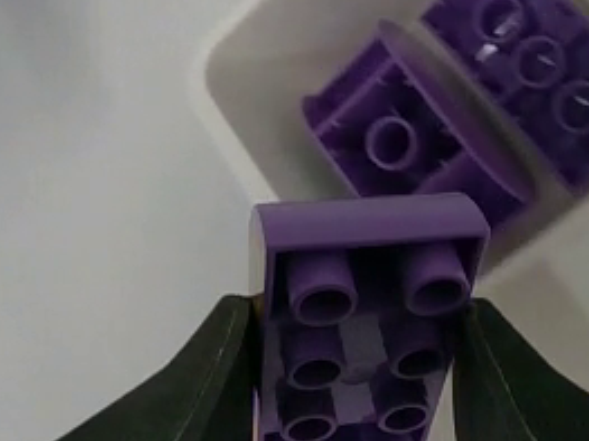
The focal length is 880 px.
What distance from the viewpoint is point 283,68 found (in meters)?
0.244

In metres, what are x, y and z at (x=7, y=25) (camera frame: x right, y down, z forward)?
(-0.109, -0.075, 0.343)

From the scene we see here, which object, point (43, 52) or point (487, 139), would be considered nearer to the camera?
point (487, 139)

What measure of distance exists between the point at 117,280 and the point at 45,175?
1.99 inches

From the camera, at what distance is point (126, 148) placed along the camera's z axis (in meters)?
0.316

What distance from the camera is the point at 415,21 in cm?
24.1

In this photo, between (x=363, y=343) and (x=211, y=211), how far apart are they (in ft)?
0.550

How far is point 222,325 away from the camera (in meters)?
0.127

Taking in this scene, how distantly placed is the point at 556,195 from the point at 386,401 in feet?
0.320

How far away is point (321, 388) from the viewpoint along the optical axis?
137 mm

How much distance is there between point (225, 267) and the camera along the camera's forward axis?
296mm

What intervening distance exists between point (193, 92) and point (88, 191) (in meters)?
0.110

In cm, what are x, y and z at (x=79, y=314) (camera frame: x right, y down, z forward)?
(-7.7, 3.4, 32.8)

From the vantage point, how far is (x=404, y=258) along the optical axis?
12.9cm

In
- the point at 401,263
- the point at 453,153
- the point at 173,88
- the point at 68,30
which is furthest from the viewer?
the point at 68,30

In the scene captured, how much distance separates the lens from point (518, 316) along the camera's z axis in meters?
0.243

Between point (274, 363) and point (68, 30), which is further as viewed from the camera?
point (68, 30)

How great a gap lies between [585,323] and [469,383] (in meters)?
0.126

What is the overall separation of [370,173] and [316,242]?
0.102 m

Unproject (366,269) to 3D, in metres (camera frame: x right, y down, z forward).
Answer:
(0.011, 0.007, 0.133)

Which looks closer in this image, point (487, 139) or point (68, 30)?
point (487, 139)

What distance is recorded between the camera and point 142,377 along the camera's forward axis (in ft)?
1.031

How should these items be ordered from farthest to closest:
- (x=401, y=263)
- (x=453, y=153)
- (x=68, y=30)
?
(x=68, y=30)
(x=453, y=153)
(x=401, y=263)
